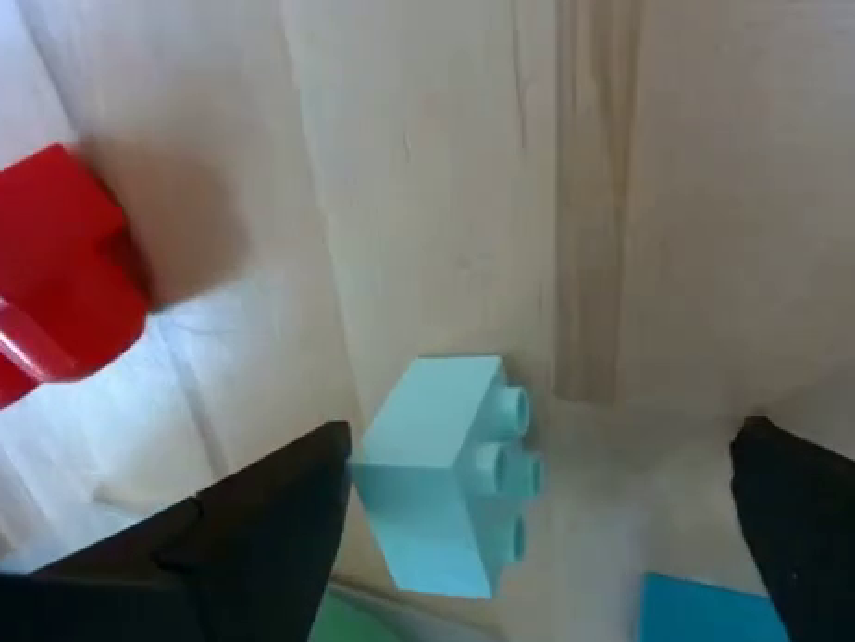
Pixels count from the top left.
What translation, sideways and vertical only, points the jaws at the darker blue block seen at x=711, y=620 in centimeters? A rough figure will do. Answer: 4 centimetres to the right, 4 centimetres down
Relative to the TCP, is the red block seen at x=13, y=278 off to the right? Answer: no
The light blue block seen at x=439, y=470 - right of the hand or not? Answer: no
